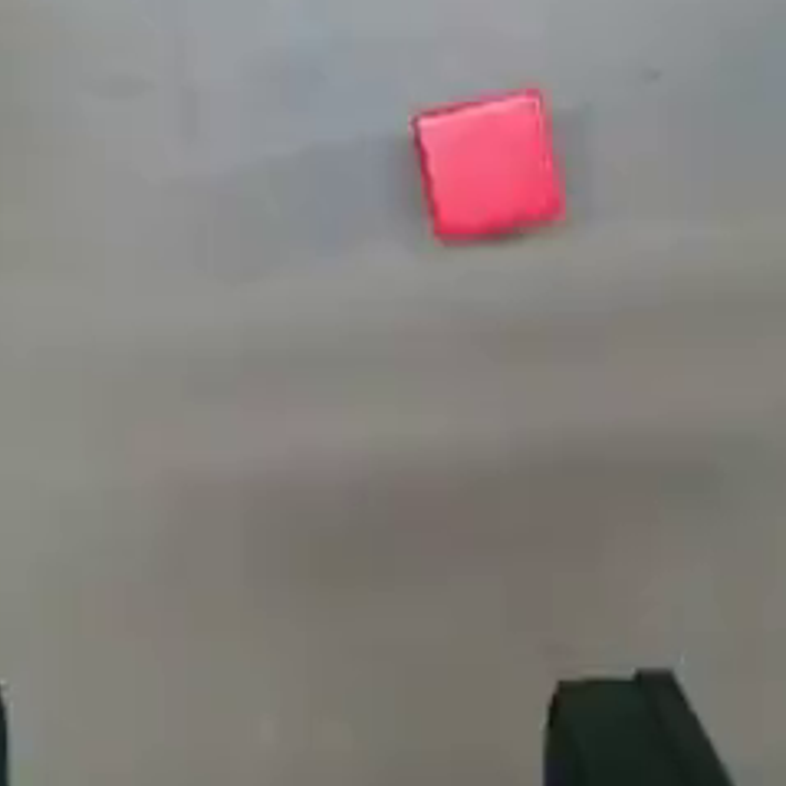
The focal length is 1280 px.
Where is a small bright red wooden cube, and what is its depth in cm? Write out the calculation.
Position in the image: (491, 169)
Endpoints: (476, 103), (503, 235)
Size in the image = √((503 - 476)² + (235 - 103)²) = 135 px
Actual size ≈ 5.1 cm
Distance = focal length × actual size / size in the image = 1280 × 5.1 / 135 = 48.4 cm
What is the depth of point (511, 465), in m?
0.606
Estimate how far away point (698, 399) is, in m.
0.600
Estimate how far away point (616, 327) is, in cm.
59.7
